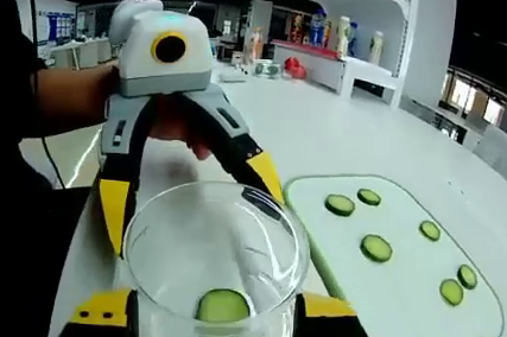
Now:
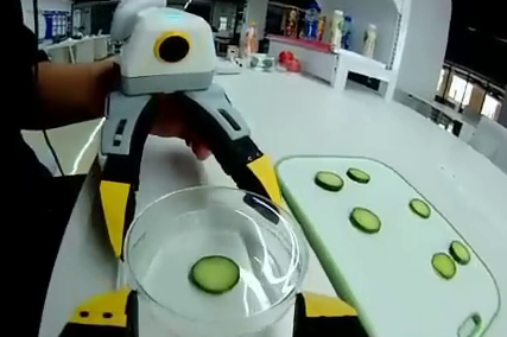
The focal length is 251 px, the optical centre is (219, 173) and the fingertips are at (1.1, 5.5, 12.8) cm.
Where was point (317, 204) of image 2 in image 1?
[327, 231]
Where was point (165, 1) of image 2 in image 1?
[162, 5]
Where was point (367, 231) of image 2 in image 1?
[378, 261]
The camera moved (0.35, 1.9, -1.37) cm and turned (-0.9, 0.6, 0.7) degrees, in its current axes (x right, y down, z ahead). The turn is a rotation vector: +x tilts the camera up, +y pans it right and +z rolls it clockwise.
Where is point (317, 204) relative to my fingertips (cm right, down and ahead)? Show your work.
Same point in image 1: (327, 231)
Lens distortion: too large to triangulate
Depth by eye ≈ 22.3 cm
Right of the camera ≈ 9.2 cm
Down from the camera ≈ 3.0 cm
From the fingertips = (right, down, depth) − fingertips = (9.2, 3.0, 22.3) − (1.1, 5.5, 12.8) = (8.1, -2.5, 9.5) cm
Between the fingers? no
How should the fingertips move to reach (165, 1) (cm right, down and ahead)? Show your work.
Same point in image 1: (162, 5)
Lens distortion: too large to triangulate
Depth by eye ≈ 17.6 cm
Right of the camera ≈ -4.7 cm
Down from the camera ≈ -14.8 cm
From the fingertips = (right, down, depth) − fingertips = (-4.7, -14.8, 17.6) − (1.1, 5.5, 12.8) = (-5.8, -20.3, 4.8) cm
Between the fingers? no
